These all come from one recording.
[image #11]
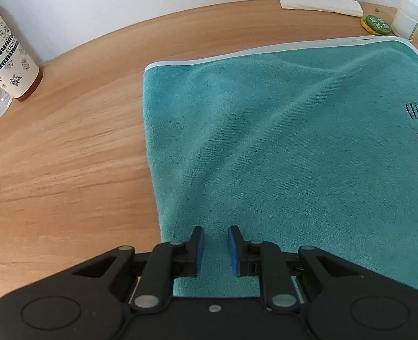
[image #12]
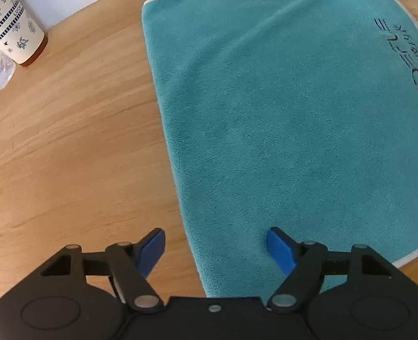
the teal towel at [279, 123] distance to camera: 0.182 meters
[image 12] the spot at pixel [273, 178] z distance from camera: 0.173 meters
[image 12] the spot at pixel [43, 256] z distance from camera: 0.187 meters
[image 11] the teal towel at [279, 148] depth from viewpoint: 0.193 meters
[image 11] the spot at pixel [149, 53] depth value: 0.281 meters
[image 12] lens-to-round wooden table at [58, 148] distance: 0.209 meters
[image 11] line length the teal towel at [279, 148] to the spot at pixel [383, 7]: 0.379 meters
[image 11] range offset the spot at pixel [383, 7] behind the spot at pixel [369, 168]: 0.091 meters
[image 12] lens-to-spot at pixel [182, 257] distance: 0.170 meters
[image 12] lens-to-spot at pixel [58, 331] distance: 0.040 meters
